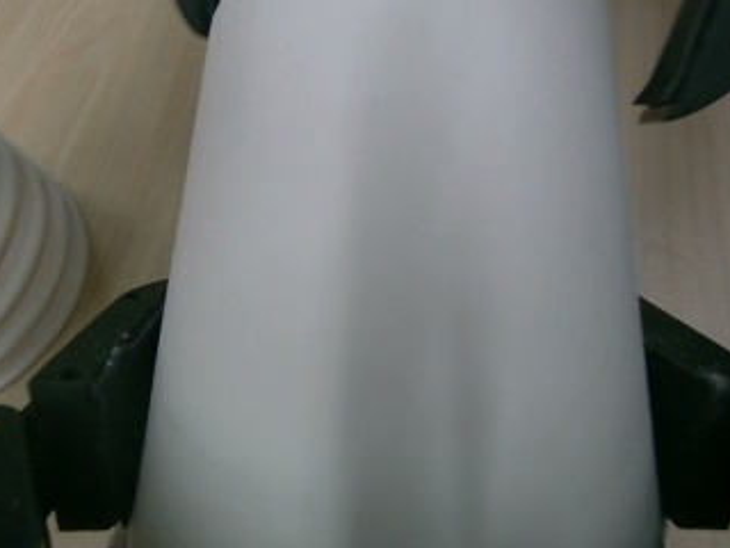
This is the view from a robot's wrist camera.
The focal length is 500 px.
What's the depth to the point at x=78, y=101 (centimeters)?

18.8

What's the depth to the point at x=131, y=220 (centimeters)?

16.6

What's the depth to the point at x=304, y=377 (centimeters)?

5.2

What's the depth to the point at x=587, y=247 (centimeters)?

5.8

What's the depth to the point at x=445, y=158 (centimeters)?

5.4

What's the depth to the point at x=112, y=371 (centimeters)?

6.1

